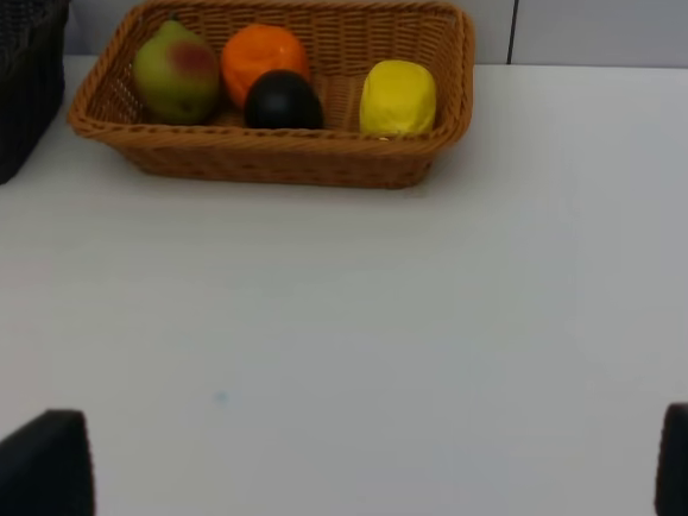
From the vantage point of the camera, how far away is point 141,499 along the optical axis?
1.290 feet

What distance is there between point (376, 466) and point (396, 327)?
0.097 metres

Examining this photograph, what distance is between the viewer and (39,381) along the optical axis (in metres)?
0.451

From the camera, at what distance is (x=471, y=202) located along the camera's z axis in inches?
21.15

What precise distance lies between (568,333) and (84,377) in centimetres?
30.4

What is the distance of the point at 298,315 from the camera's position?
0.474 meters

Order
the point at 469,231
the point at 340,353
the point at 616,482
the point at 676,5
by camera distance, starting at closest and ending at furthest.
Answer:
the point at 616,482, the point at 340,353, the point at 469,231, the point at 676,5

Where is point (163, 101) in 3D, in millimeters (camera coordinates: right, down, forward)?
(-140, -121, 562)

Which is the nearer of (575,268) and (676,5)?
(575,268)

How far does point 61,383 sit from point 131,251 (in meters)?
0.113

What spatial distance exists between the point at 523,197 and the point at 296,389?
230 mm

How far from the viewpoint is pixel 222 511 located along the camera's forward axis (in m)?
0.385

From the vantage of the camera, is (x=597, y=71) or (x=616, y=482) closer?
(x=616, y=482)

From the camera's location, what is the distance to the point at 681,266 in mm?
481

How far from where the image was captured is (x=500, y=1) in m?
0.616

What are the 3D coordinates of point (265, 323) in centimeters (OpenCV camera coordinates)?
(-5.1, 4.3, 47.0)

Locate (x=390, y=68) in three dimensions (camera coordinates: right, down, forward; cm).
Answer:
(3.4, -14.0, 53.3)

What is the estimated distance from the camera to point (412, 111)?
509mm

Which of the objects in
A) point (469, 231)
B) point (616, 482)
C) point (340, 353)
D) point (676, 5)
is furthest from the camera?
point (676, 5)

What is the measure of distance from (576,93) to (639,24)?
2.98 inches

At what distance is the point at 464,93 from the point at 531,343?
18.7cm

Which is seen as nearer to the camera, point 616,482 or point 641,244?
point 616,482

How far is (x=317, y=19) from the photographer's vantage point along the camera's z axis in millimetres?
621
